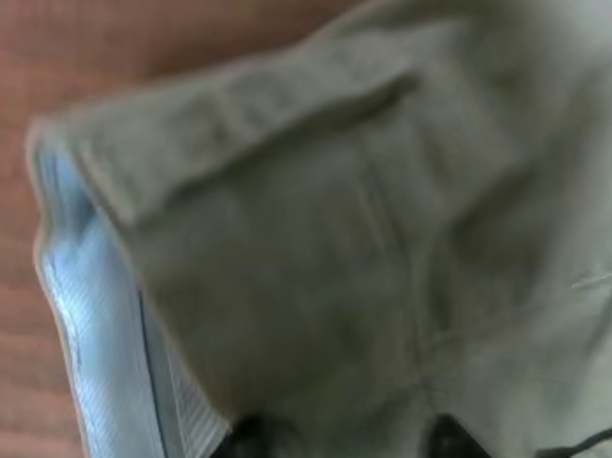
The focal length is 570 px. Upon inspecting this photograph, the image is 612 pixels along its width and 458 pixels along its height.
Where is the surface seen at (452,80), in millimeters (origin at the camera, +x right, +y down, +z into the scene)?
(28, -28, 108)

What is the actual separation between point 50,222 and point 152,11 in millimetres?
48

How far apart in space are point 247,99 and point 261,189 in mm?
16

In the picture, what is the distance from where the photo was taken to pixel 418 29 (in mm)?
109

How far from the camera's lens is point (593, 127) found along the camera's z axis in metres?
0.110

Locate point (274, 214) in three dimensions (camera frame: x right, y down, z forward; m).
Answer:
(-0.006, -0.003, 0.106)

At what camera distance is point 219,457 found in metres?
0.076

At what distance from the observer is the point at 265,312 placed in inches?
4.23

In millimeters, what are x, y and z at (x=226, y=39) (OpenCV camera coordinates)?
(-16, -39, 121)

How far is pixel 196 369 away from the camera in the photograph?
0.353 feet

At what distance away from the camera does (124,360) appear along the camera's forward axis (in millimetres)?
109

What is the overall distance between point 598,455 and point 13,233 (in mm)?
126

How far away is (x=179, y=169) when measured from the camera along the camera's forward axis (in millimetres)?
101

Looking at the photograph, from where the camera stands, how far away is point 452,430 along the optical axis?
83 mm

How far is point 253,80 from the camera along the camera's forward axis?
0.104 meters

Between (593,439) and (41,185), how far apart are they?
119mm

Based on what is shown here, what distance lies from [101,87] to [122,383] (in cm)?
5.9
